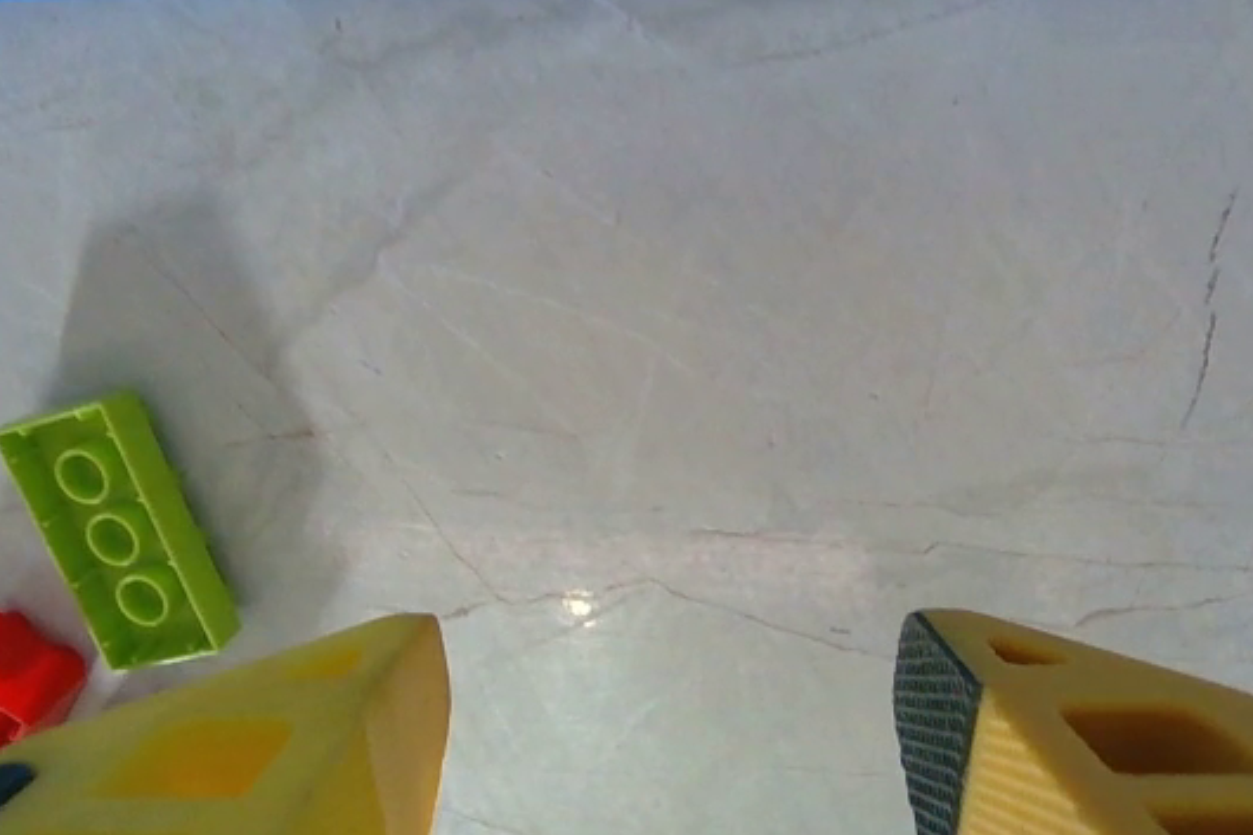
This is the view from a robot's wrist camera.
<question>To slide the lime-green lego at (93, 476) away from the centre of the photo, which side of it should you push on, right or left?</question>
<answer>Right</answer>
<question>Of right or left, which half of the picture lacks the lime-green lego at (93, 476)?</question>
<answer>Right</answer>
